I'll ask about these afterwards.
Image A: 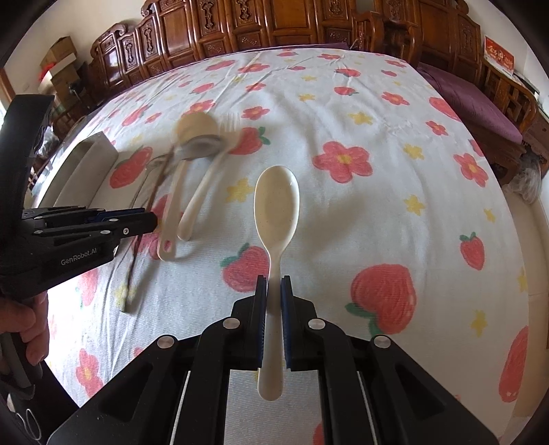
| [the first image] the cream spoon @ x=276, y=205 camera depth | 14 centimetres |
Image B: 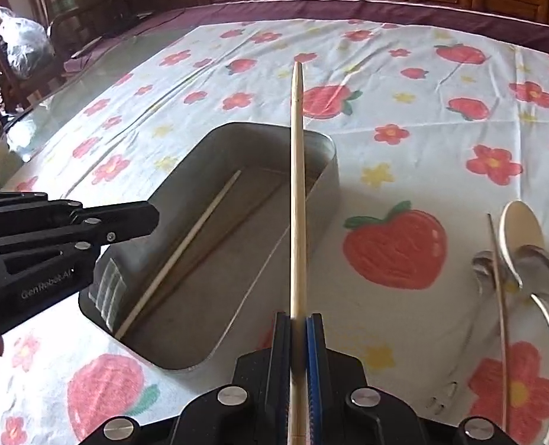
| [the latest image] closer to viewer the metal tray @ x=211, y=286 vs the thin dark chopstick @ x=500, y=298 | The thin dark chopstick |
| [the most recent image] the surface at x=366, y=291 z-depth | 24 centimetres |
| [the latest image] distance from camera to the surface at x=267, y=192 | 33 centimetres |
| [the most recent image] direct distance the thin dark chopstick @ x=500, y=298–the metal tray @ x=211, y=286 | 21 centimetres |
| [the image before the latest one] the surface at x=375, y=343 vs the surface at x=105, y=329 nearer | The surface at x=375, y=343 |
